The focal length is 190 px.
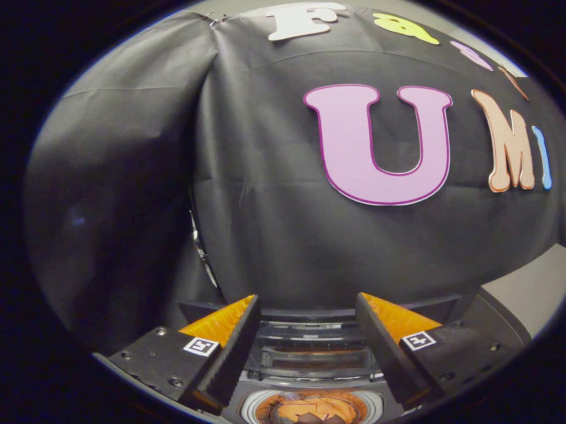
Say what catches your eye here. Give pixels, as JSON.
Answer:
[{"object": "washing machine", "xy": [311, 353]}, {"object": "orange clothes", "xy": [316, 407]}]

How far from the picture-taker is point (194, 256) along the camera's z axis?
37.1 centimetres

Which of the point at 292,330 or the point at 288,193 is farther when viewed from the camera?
the point at 288,193

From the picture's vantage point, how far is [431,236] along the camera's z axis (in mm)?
324

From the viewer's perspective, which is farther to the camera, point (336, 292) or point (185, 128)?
point (336, 292)

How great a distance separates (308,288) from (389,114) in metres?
0.465

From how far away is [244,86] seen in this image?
1.078ft

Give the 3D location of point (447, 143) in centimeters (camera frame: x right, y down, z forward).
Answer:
(31.8, -16.5, 25.7)

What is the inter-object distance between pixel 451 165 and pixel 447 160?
0.050 feet

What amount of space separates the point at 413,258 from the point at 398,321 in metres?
0.346

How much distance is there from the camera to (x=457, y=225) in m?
0.293

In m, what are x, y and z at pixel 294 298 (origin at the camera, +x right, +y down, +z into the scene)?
(0.021, 0.233, 0.410)

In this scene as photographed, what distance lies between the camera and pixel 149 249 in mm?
264

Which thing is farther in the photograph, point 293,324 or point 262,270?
point 262,270

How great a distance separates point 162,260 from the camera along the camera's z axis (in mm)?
292

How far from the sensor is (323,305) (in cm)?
39.8

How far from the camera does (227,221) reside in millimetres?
365
